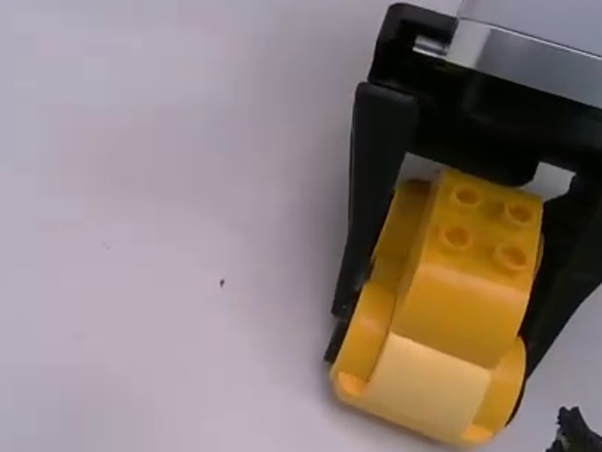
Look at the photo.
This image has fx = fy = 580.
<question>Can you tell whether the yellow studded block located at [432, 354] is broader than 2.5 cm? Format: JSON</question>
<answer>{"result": true}</answer>
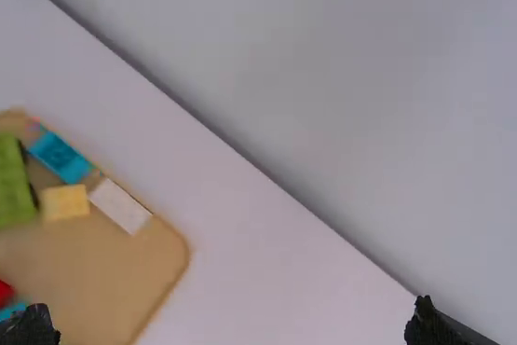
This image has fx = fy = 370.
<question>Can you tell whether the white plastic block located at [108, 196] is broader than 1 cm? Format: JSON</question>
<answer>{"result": true}</answer>
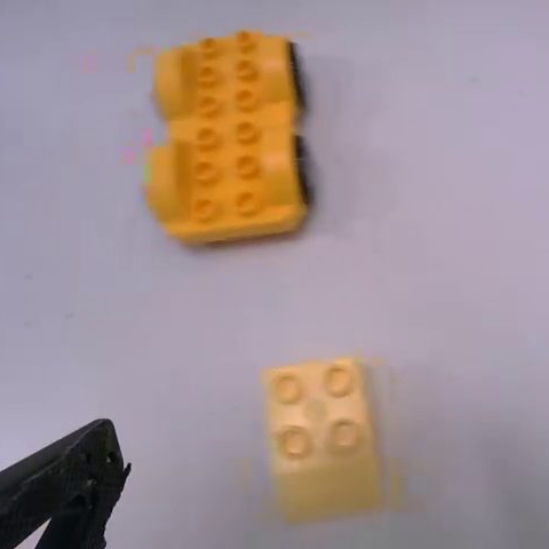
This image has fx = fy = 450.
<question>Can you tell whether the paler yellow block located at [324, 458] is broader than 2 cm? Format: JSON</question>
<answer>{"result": true}</answer>
